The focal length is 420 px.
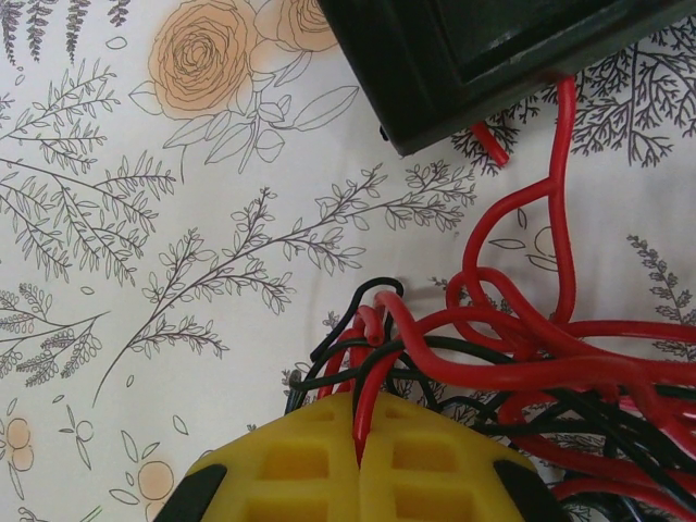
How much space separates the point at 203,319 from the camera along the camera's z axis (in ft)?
0.400

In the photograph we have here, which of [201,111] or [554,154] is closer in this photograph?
[554,154]

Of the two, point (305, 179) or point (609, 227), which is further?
point (305, 179)

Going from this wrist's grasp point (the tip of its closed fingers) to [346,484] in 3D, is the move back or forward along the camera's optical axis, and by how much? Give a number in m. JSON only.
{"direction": "back", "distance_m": 0.035}

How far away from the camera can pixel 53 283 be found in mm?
142

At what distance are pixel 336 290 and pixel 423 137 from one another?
0.157 ft

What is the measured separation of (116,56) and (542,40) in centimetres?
13.8

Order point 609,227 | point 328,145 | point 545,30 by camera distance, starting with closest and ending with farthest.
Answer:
point 545,30
point 609,227
point 328,145

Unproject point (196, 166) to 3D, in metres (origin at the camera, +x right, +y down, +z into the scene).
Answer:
(-0.047, -0.029, 0.128)

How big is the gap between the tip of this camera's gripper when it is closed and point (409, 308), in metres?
0.028

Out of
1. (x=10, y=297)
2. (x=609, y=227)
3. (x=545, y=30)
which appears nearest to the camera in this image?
(x=545, y=30)

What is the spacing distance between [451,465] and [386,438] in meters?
0.011

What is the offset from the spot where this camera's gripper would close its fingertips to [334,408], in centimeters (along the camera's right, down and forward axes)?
(-0.5, -0.5, -1.0)

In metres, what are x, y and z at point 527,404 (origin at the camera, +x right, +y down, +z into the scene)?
(0.037, 0.030, 0.087)

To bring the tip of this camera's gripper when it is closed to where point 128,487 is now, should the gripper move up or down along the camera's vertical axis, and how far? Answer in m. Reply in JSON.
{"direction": "down", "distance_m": 0.033}

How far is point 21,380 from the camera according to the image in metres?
0.142

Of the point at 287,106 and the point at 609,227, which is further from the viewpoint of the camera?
the point at 287,106

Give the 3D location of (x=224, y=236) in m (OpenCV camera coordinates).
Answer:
(-0.037, -0.007, 0.123)

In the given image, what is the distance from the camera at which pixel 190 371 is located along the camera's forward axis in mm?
122

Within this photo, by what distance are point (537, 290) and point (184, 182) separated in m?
0.104

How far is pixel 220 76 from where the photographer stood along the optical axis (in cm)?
12.8

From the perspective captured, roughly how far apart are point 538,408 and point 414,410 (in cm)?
3.1

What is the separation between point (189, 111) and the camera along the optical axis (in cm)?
13.1

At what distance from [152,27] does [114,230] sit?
68 millimetres

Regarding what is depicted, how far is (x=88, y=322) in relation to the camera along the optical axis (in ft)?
0.445

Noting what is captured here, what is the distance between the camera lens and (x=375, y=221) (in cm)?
10.9

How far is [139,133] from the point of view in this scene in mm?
136
